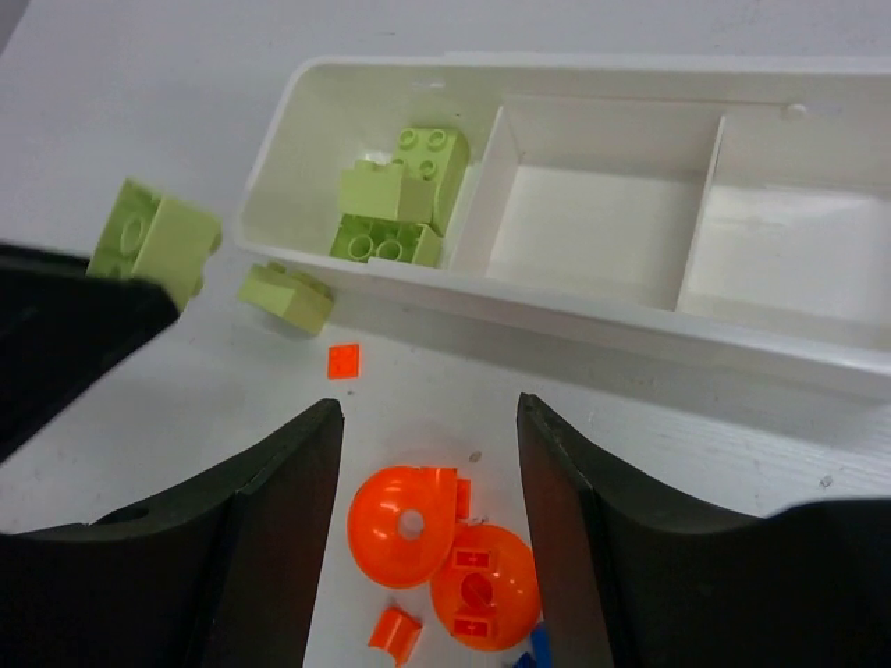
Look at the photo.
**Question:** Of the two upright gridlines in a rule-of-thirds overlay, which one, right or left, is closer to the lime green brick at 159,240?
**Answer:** Left

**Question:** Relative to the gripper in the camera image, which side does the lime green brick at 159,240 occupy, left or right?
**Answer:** Left

